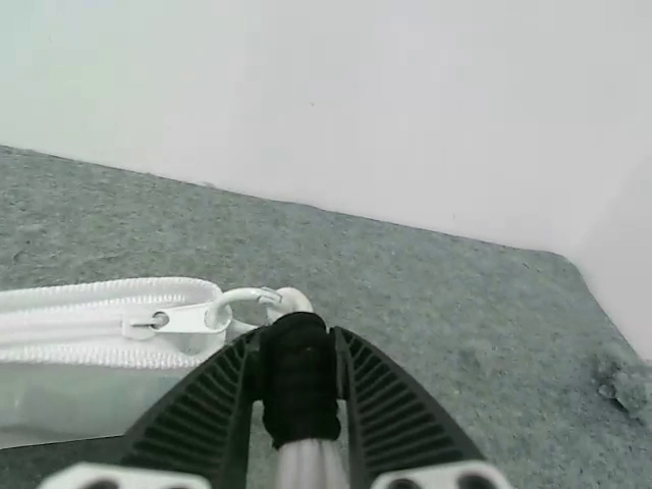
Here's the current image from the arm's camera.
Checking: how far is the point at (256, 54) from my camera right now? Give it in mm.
The camera is 473 millimeters from the point at (256, 54).

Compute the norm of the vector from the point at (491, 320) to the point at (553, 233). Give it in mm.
I get 220 millimeters.

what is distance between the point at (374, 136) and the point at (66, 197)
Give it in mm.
Approximately 335 millimeters.

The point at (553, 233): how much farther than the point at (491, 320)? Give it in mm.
Just about 142 millimeters.

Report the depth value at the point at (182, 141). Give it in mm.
Close to 522 millimeters.

